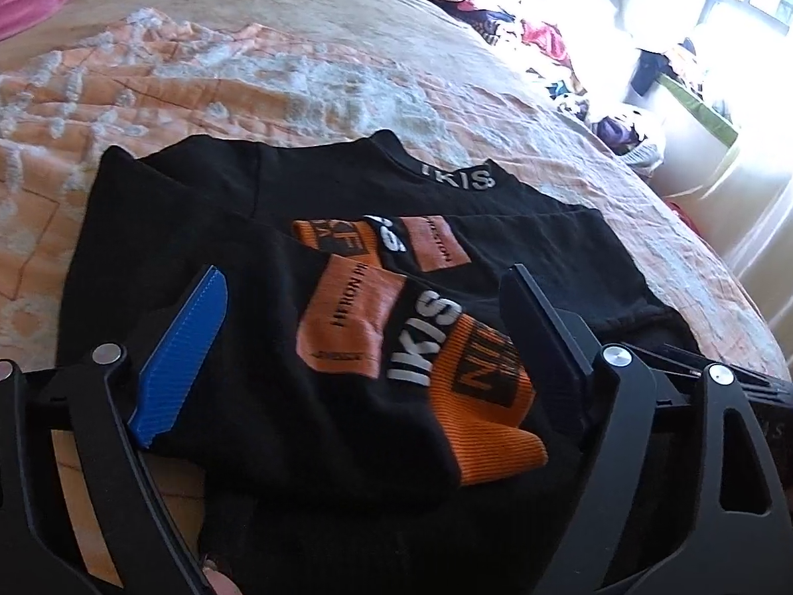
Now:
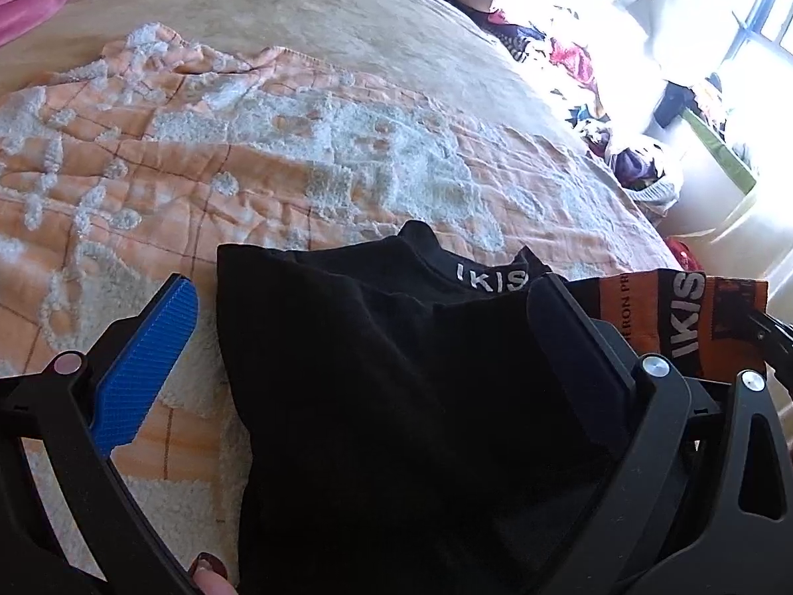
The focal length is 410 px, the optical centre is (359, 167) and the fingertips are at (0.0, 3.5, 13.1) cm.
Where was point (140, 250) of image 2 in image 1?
[147, 147]
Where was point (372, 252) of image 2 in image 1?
[343, 151]
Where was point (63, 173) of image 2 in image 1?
[81, 102]
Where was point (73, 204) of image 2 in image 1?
[91, 122]
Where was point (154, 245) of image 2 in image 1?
[159, 145]
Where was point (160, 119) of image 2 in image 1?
[160, 70]
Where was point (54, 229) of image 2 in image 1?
[75, 135]
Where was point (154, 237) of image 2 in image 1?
[158, 140]
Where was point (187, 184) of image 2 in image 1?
[185, 111]
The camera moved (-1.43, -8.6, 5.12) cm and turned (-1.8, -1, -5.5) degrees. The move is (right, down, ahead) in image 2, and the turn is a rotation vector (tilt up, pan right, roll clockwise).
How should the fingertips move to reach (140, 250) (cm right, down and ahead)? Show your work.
Match in image 1: (147, 147)
Lens distortion: too large to triangulate
Depth ≈ 21.6 cm
Right of the camera ≈ -13.1 cm
Down from the camera ≈ 5.0 cm
From the fingertips = (right, down, depth) − fingertips = (-13.1, 5.0, 21.6) − (0.0, 3.5, 13.1) = (-13.1, 1.5, 8.5) cm
Is that point where the fingertips would close? no
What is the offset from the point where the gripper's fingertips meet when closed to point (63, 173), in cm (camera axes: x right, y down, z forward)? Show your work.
Match in image 1: (81, 102)
Lens distortion: too large to triangulate
Depth ≈ 22.2 cm
Right of the camera ≈ -19.8 cm
Down from the camera ≈ 0.4 cm
From the fingertips = (right, down, depth) − fingertips = (-19.8, 0.4, 22.2) − (0.0, 3.5, 13.1) = (-19.8, -3.1, 9.1) cm
Is that point where the fingertips would close? no
